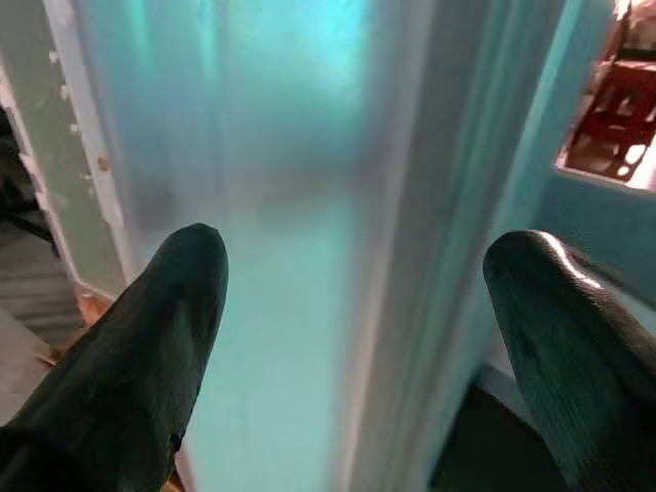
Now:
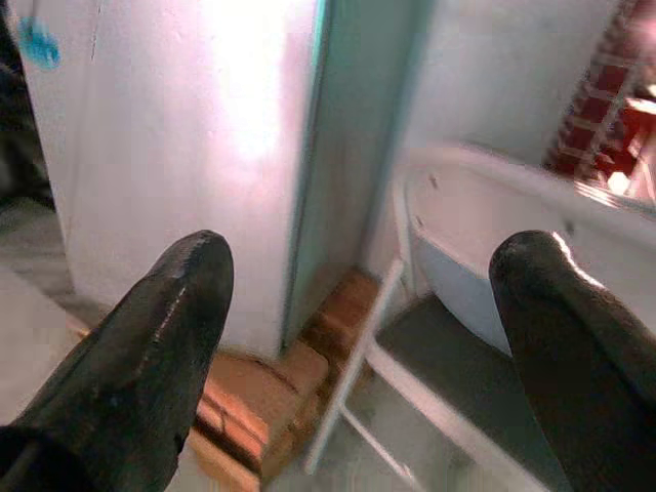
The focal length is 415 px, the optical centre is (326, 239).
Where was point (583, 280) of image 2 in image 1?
on the gripper
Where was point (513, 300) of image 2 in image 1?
on the gripper
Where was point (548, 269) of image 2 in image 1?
on the gripper
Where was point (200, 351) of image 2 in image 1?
on the gripper
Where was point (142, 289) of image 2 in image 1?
on the gripper
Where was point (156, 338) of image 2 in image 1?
on the gripper
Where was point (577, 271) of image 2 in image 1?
on the gripper
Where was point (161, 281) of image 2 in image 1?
on the gripper
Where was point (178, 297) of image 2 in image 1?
on the gripper
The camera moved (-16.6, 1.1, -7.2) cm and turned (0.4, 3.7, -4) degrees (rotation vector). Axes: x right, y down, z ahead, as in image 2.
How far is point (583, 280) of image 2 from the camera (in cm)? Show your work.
In image 1: it moves with the camera, so can't triangulate
Estimated depth ~ 7.6 cm
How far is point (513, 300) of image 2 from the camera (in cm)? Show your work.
In image 1: it moves with the camera, so can't triangulate
Estimated depth ~ 9.0 cm
